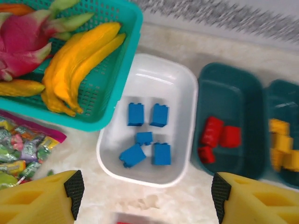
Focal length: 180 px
Q1. what sideways move puts the gripper in line with the white container near [184, 79]? (in m) Number only. Positive means right.
A1. +0.080

Q2. Tell me whether the jaws would still fall short of the white container near [184, 79] once pushed 0.2 m along their axis. Return a boolean.
A2. True

